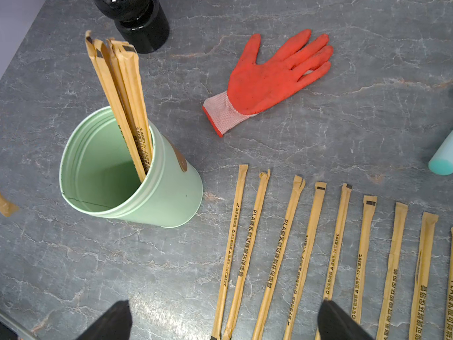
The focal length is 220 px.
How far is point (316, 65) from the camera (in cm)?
35.0
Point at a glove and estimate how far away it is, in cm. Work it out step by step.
Position in the image: (260, 85)
Edge pixels: (203, 106), (324, 34)
Apparent size = sqrt((324 - 203)^2 + (106 - 34)^2) = 141 px
Actual size: about 22.0 cm
Depth = focal length * actual size / apparent size = 220 * 22.0 / 141 = 34.3 cm
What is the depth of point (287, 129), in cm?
34.6
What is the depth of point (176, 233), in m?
0.344
